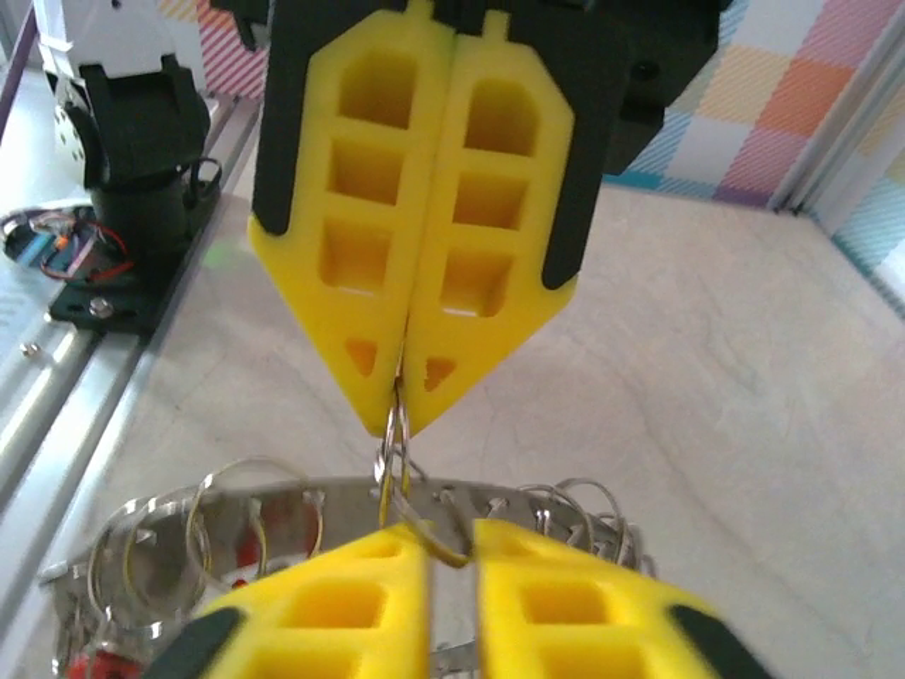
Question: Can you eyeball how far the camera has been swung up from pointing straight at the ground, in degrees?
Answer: 47°

